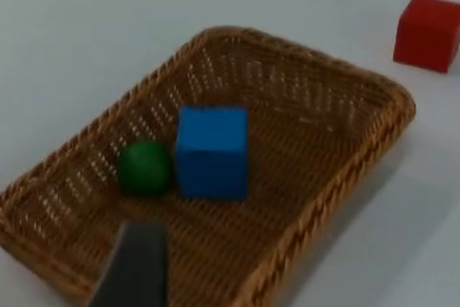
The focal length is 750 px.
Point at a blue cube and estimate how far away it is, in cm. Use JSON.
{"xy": [212, 134], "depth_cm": 55.2}
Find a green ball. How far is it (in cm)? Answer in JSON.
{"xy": [146, 173], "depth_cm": 56.1}
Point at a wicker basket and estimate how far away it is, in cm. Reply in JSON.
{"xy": [327, 118], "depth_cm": 62.5}
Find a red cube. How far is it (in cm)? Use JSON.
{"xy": [432, 22], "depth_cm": 68.0}
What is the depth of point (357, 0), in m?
0.810
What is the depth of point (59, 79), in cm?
73.2
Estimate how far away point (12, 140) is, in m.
0.665
